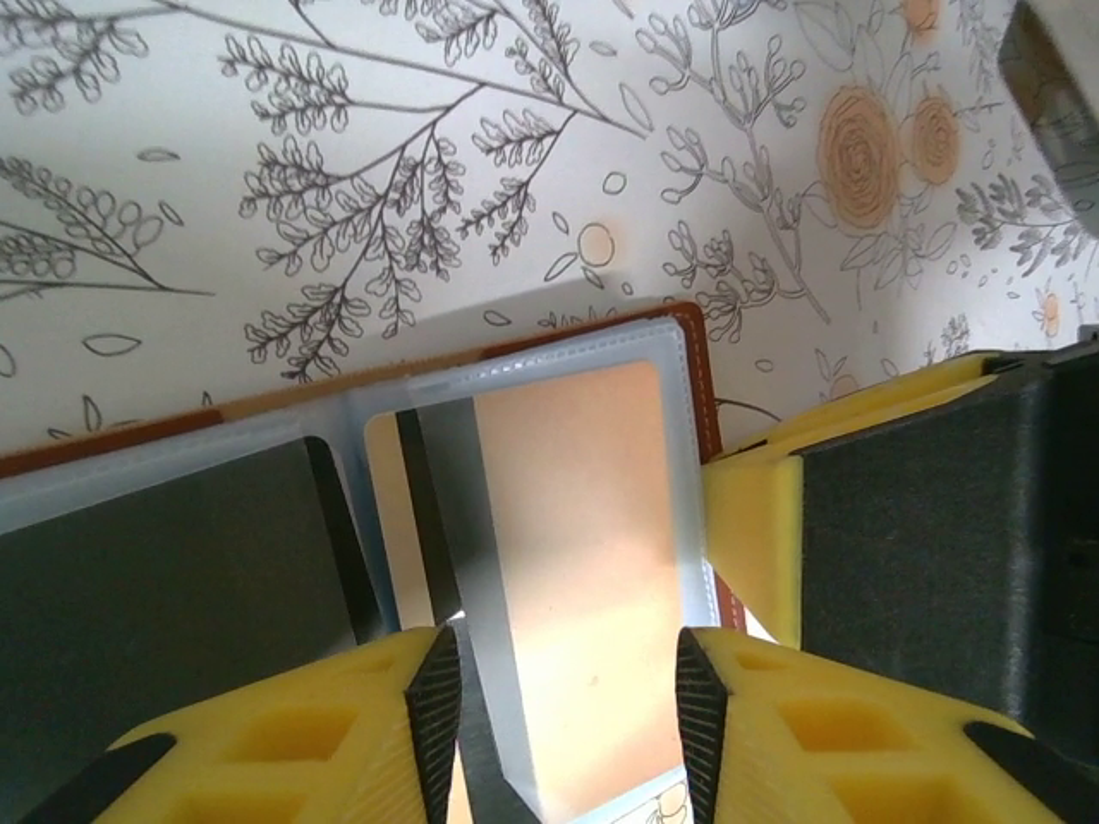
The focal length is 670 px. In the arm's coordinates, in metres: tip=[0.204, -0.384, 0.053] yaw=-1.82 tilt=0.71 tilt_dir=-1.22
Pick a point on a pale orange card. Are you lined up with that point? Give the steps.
Pale orange card: at (584, 517)
Where the gripper would land if it went straight down: (467, 598)
Error right in the image ≈ 0.025 m
Error up in the image ≈ 0.012 m
Image right, in the arm's axes = (cos(yaw), sin(yaw)) = (cos(-1.82), sin(-1.82)) = (-0.247, -0.969)
Image up, in the arm's axes = (-sin(yaw), cos(yaw)) = (0.969, -0.247)
Move = error right × image right + error up × image up = 0.025 × (-0.247, -0.969) + 0.012 × (0.969, -0.247) = (0.005, -0.027) m
Goal = tip + move = (0.204, -0.384) + (0.005, -0.027) = (0.209, -0.411) m
Length of the move = √(0.005² + (-0.027)²) = 0.027 m
Lined up (within 0.02 m)? 0.027 ≥ 0.02, so no
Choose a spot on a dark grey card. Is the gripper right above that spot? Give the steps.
Dark grey card: at (174, 586)
Where the gripper would land if it went straight down: (467, 598)
Error right in the image ≈ -0.045 m
Error up in the image ≈ 0.012 m
Image right, in the arm's axes = (cos(yaw), sin(yaw)) = (cos(-1.82), sin(-1.82)) = (-0.247, -0.969)
Image up, in the arm's axes = (-sin(yaw), cos(yaw)) = (0.969, -0.247)
Move = error right × image right + error up × image up = -0.045 × (-0.247, -0.969) + 0.012 × (0.969, -0.247) = (0.023, 0.041) m
Goal = tip + move = (0.204, -0.384) + (0.023, 0.041) = (0.227, -0.343) m
Length of the move = √(0.023² + 0.041²) = 0.047 m
Lined up (within 0.02 m)? 0.047 ≥ 0.02, so no
